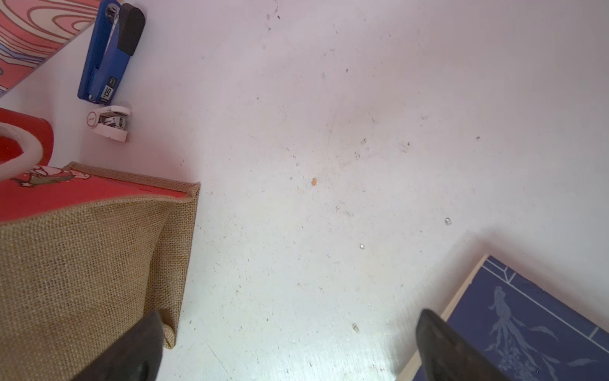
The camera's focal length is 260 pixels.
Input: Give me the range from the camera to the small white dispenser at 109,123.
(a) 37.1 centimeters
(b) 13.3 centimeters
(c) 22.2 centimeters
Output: (a) 37.1 centimeters
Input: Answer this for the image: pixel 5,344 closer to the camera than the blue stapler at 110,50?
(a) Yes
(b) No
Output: (a) Yes
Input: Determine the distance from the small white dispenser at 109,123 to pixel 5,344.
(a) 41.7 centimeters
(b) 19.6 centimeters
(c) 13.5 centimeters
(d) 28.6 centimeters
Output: (d) 28.6 centimeters
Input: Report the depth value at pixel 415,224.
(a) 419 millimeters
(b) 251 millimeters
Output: (b) 251 millimeters
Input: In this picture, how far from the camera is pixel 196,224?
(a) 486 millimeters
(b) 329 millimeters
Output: (b) 329 millimeters
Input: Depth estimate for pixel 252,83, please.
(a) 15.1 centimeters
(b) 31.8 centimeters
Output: (b) 31.8 centimeters
